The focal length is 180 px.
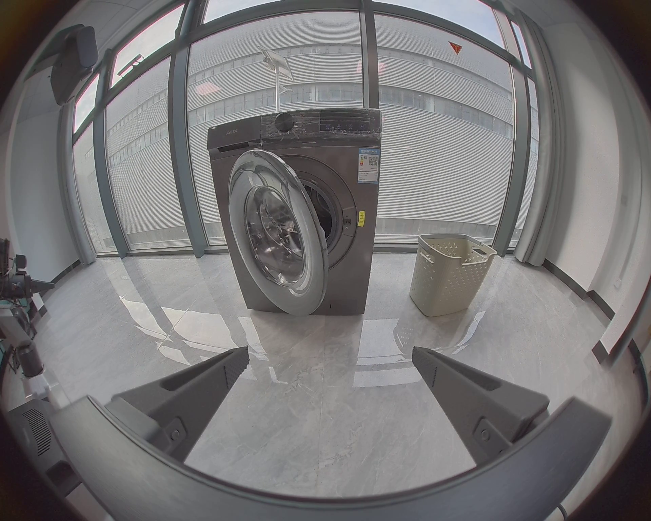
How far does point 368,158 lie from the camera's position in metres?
0.494

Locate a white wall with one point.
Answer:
[609,204]

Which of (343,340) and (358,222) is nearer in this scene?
(358,222)

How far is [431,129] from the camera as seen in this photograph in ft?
3.216

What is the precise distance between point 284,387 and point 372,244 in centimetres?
60.3

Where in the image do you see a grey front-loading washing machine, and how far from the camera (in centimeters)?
[352,204], 57.2 centimeters

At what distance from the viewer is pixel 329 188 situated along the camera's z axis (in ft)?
1.815

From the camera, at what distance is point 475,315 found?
757 mm

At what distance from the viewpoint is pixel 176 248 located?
1482 millimetres

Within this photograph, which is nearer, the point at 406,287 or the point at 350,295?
the point at 350,295

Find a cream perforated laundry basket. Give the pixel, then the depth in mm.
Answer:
[449,273], 648 mm

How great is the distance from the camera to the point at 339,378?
556 millimetres

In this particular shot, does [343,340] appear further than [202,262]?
No

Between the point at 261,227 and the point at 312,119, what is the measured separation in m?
0.384

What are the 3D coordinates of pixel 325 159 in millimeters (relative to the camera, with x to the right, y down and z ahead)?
(-4, -314, 502)

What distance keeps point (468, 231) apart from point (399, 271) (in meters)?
0.941

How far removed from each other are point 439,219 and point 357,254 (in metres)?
1.146

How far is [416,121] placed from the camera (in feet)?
3.165

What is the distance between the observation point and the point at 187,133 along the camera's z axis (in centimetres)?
100.8

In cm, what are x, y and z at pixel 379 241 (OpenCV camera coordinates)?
(44.6, -16.1, 145.1)
